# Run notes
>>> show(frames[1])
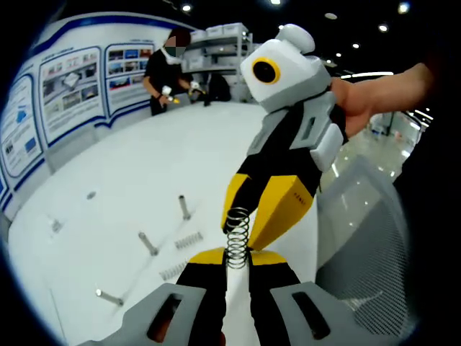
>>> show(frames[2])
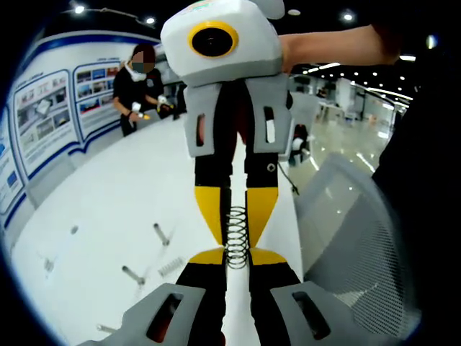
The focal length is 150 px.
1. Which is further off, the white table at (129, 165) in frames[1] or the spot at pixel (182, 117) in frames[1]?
The spot at pixel (182, 117) in frames[1].
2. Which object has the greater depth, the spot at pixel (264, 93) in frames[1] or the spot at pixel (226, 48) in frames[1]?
The spot at pixel (226, 48) in frames[1].
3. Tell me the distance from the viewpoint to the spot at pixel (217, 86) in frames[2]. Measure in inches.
4.0 inches.
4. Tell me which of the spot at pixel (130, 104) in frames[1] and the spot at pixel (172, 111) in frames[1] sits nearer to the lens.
The spot at pixel (172, 111) in frames[1].
